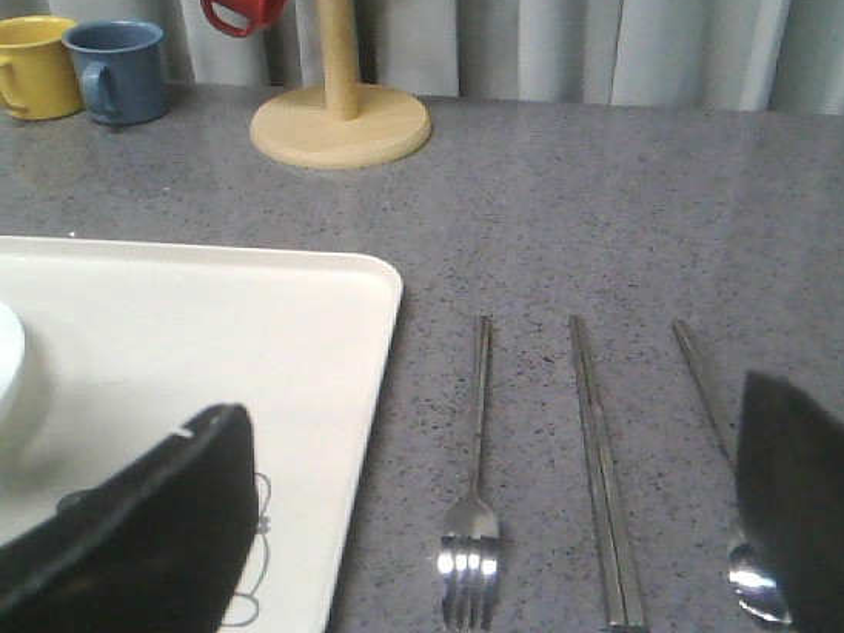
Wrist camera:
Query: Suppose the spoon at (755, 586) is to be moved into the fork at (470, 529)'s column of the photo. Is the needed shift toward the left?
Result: Yes.
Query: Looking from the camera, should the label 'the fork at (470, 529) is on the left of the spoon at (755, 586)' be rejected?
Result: No.
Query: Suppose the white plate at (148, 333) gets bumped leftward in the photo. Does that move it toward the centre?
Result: No.
